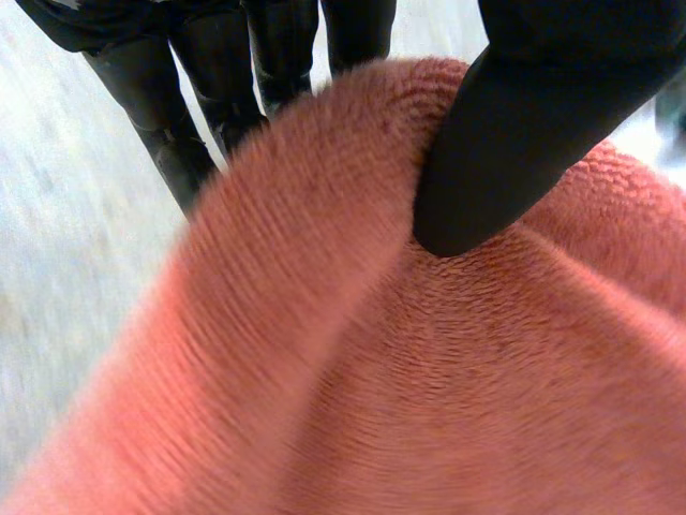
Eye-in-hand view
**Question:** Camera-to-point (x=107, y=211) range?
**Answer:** 46.2 centimeters

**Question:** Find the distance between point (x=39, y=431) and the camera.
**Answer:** 40.2 centimeters

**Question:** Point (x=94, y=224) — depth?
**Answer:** 45.5 centimeters

